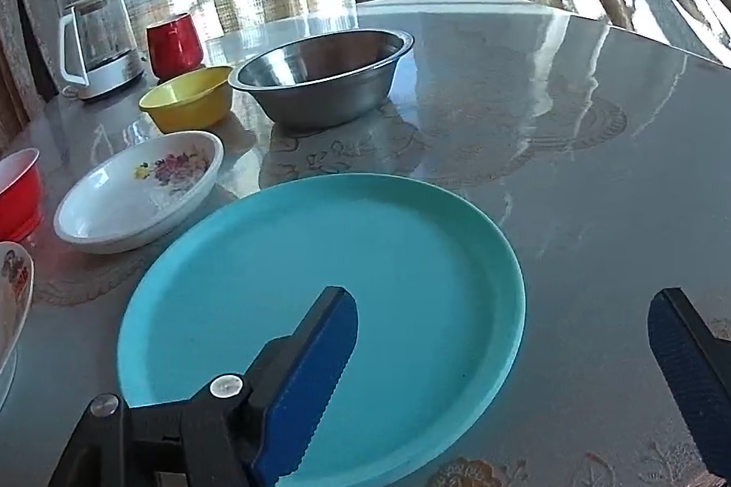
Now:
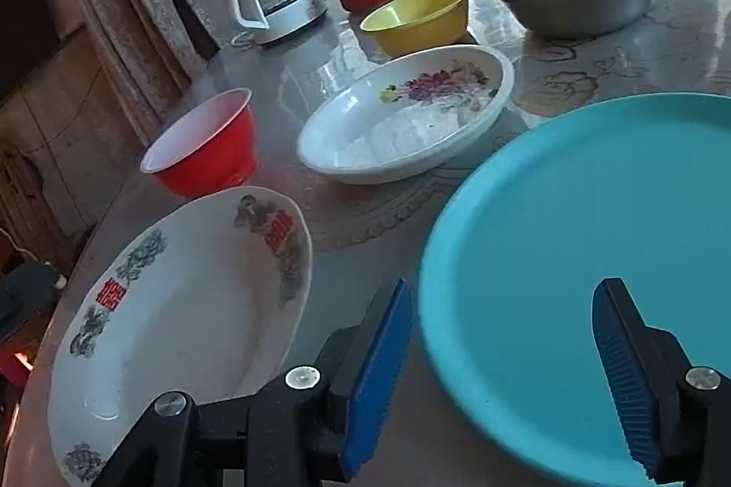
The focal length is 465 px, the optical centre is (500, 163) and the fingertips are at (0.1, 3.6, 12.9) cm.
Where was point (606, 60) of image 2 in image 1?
[318, 154]
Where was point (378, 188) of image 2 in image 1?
[108, 257]
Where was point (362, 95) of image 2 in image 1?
[114, 172]
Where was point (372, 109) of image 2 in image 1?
[121, 185]
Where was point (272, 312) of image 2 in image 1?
[7, 349]
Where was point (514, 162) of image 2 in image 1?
[201, 238]
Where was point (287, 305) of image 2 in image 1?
[10, 345]
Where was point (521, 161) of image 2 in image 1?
[208, 237]
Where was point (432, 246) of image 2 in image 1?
[131, 308]
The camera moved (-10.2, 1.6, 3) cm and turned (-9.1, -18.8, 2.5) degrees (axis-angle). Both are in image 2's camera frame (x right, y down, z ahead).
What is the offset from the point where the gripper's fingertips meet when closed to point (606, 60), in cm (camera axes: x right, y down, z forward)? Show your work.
Same point in image 1: (318, 154)
Lens distortion: too large to triangulate
Depth ≈ 33.3 cm
Right of the camera ≈ 7.9 cm
Down from the camera ≈ -7.7 cm
Offset = (right, down, depth) - fingertips = (7.9, -7.7, 33.3) - (0.1, 3.6, 12.9) = (7.8, -11.3, 20.4) cm
Would the fingertips close on that exact spot? no
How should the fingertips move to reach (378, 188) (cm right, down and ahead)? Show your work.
Same point in image 1: (108, 257)
Lens distortion: too large to triangulate
Depth ≈ 27.9 cm
Right of the camera ≈ -7.5 cm
Down from the camera ≈ 1.5 cm
Offset = (right, down, depth) - fingertips = (-7.5, 1.5, 27.9) - (0.1, 3.6, 12.9) = (-7.6, -2.1, 15.0) cm
Would the fingertips close on that exact spot? no
